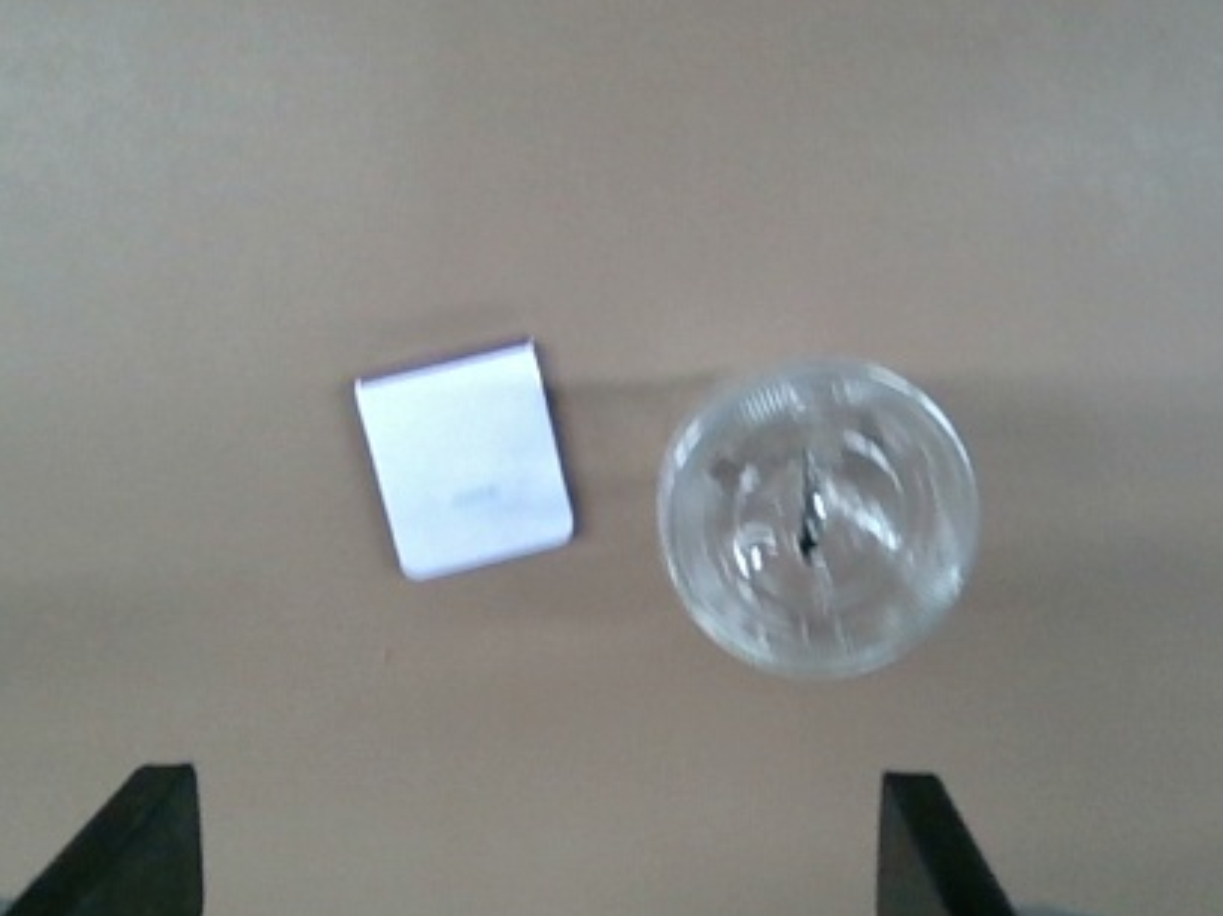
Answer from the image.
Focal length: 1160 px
If the robot picked up the phone, would it need to carry it left or right to reach the cup?
Answer:
Right.
Does the phone measure less than 10 centimetres in width?
Answer:
Yes.
